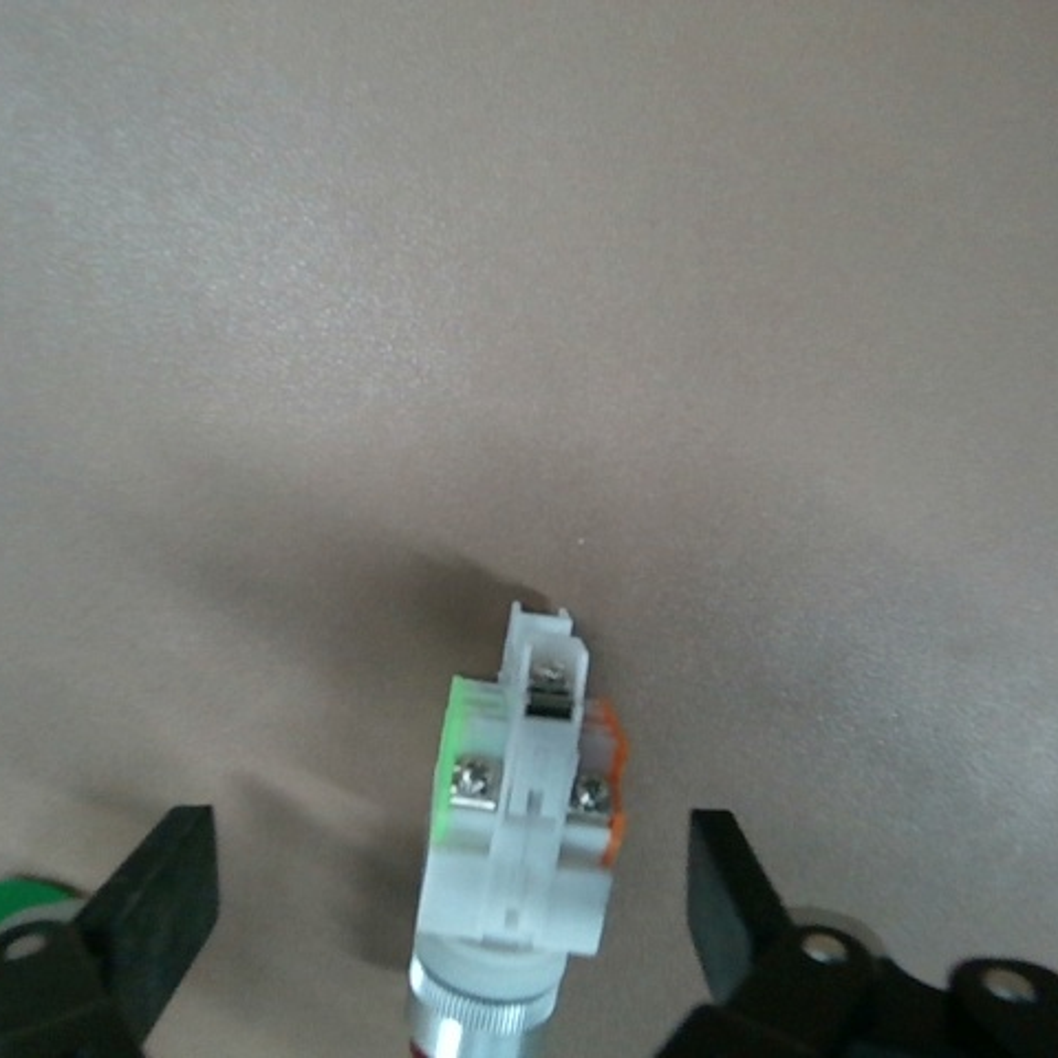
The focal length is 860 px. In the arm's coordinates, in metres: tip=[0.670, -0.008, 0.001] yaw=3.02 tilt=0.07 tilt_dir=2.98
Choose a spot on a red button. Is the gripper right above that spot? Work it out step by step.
Red button: pixel (521, 803)
Going straight down, the gripper lands at: (451, 861)
Gap right in the picture ~ 0.011 m
Gap up in the picture ~ 0.022 m
Picture right, in the arm's axes = (cos(yaw), sin(yaw)) = (cos(3.02), sin(3.02)) = (-0.993, 0.121)
Picture up, in the arm's axes = (-sin(yaw), cos(yaw)) = (-0.121, -0.993)
Move = gap right * picture right + gap up * picture up = 0.011 * (-0.993, 0.121) + 0.022 * (-0.121, -0.993) = (-0.014, -0.021) m
Target = tip + move = (0.670, -0.008) + (-0.014, -0.021) = (0.656, -0.029) m
Length of the move = sqrt((-0.014)**2 + (-0.021)**2) = 0.025 m
Lined up (within 0.02 m)? 0.025 >= 0.02, so no
